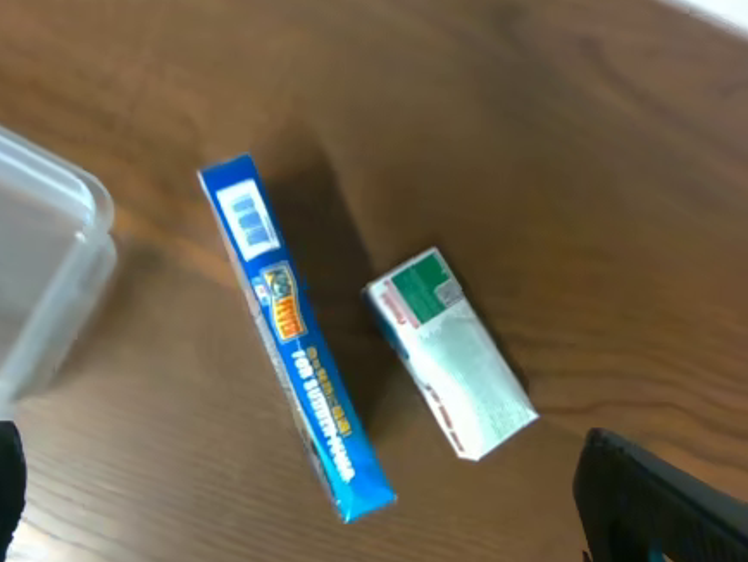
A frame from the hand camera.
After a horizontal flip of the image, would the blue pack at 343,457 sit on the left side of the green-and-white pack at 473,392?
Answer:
no
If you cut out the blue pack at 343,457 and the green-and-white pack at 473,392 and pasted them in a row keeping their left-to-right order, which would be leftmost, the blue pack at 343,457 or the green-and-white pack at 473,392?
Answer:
the blue pack
